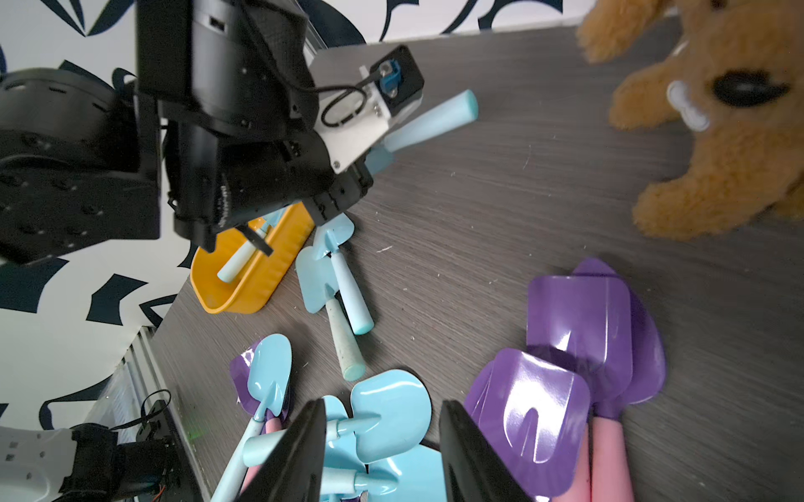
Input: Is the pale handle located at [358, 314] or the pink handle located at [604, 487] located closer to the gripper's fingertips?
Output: pink handle
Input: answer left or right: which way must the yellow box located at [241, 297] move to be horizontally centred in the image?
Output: right
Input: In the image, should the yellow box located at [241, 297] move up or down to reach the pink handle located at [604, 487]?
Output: down
